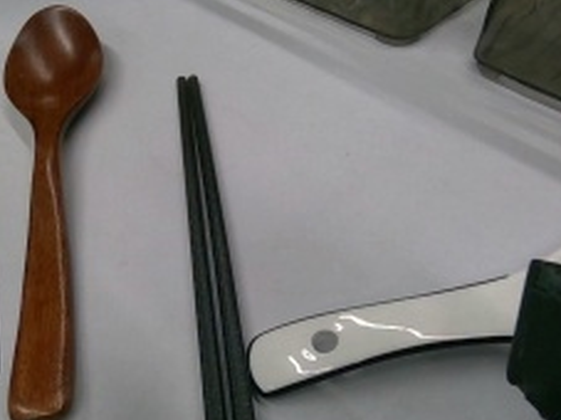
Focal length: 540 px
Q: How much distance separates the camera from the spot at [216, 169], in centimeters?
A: Roughly 18.6 centimeters.
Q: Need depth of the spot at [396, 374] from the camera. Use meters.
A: Roughly 0.137 meters.
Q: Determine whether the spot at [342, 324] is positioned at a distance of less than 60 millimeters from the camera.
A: No.
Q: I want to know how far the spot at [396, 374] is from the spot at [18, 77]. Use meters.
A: Roughly 0.173 meters.
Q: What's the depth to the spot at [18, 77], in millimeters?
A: Roughly 201 millimeters.
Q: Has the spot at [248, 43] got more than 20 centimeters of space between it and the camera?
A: Yes.
